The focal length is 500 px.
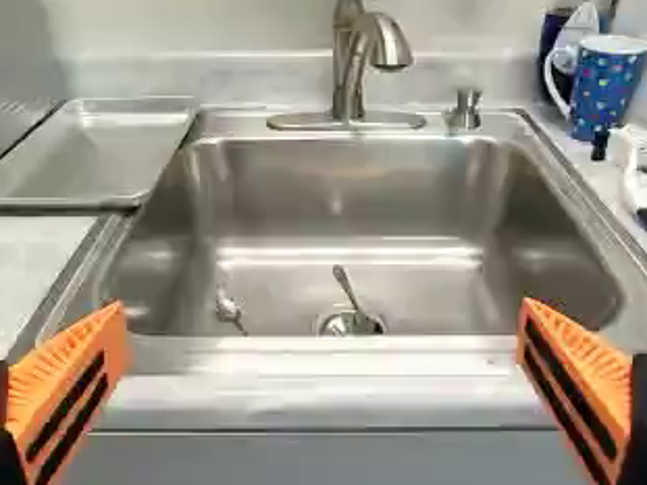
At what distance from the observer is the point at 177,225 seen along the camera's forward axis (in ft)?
2.214

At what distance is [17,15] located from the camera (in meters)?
0.649

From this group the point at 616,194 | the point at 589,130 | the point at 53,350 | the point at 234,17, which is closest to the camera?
the point at 53,350

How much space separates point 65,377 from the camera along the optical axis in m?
0.139

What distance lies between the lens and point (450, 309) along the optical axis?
73.0 cm

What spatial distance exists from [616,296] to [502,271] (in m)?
0.256

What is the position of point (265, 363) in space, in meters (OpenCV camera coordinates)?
(-0.049, 0.100, 0.421)

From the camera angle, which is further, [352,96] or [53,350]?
[352,96]

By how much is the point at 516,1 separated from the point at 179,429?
75.3cm

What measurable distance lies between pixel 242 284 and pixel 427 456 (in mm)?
414

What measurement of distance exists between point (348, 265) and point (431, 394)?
0.406 m

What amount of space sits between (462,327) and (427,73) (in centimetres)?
40.5

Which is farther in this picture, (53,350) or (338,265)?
(338,265)

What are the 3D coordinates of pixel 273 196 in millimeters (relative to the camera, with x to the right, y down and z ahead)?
(-79, -72, 768)

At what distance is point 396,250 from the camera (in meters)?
0.801

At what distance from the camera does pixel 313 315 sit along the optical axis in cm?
73.3

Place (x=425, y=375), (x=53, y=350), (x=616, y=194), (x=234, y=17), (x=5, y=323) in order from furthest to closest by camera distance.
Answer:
1. (x=234, y=17)
2. (x=616, y=194)
3. (x=5, y=323)
4. (x=425, y=375)
5. (x=53, y=350)

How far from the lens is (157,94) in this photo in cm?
80.8

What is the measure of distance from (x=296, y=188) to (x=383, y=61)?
28.6cm

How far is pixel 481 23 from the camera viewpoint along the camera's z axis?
772 mm

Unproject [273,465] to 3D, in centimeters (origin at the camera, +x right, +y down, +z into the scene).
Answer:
(-4.3, 19.0, 43.9)

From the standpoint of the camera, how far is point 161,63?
2.567 feet

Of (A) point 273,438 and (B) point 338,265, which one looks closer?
(A) point 273,438
